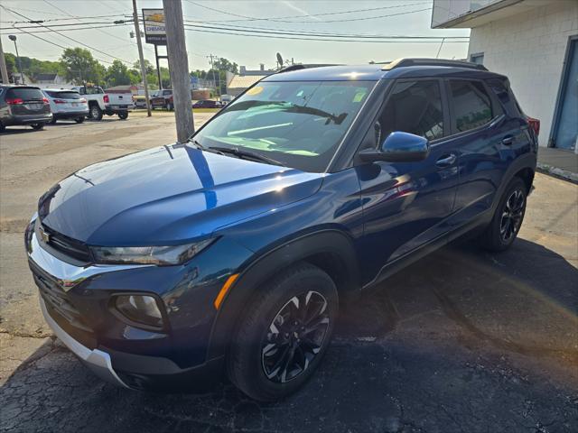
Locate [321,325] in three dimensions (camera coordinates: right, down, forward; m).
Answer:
(0.19, 0.65, 2.38)

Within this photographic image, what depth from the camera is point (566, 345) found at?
2809 mm

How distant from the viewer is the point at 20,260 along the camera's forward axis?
4086 millimetres

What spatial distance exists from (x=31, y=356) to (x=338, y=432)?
2.07 metres

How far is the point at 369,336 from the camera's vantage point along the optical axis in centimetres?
288

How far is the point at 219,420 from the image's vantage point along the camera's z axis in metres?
2.15

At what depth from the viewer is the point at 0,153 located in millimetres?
10602

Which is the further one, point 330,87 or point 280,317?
point 330,87

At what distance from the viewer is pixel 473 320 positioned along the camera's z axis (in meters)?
3.09

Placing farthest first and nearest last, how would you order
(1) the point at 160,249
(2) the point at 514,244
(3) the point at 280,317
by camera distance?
(2) the point at 514,244 → (3) the point at 280,317 → (1) the point at 160,249

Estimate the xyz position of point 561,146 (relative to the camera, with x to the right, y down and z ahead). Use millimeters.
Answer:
(7147, -1837, 10523)

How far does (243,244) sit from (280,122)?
136cm

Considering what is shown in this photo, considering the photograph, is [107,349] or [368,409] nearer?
[107,349]

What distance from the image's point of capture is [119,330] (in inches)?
68.9

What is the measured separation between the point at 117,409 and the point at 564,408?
2.49 m

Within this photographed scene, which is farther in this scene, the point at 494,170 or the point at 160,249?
the point at 494,170

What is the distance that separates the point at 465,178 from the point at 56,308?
2974 millimetres

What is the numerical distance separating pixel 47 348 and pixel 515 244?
15.3 ft

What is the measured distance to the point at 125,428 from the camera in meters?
2.09

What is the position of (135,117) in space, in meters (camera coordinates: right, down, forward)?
(-10.15, -6.52, 26.44)

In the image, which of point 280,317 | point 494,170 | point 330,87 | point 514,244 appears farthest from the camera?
point 514,244

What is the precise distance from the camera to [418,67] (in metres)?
3.06

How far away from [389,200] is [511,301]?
169cm
